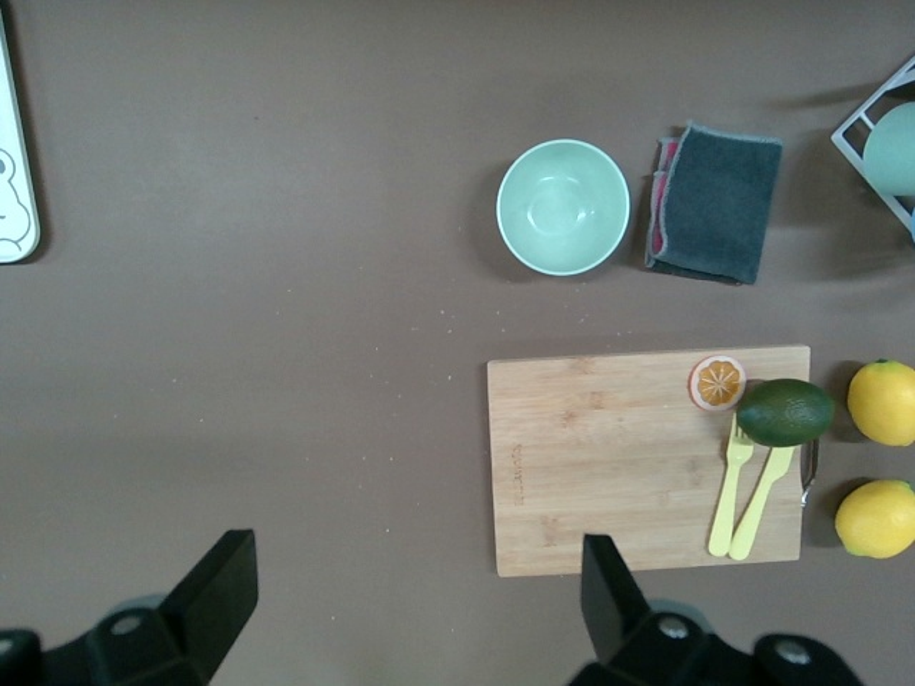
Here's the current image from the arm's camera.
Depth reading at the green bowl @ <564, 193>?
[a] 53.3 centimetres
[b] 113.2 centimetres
[a] 53.3 centimetres
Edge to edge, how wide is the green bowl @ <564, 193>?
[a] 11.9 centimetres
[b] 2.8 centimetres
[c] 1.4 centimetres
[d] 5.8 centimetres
[a] 11.9 centimetres
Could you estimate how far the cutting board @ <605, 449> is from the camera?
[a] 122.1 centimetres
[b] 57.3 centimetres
[b] 57.3 centimetres
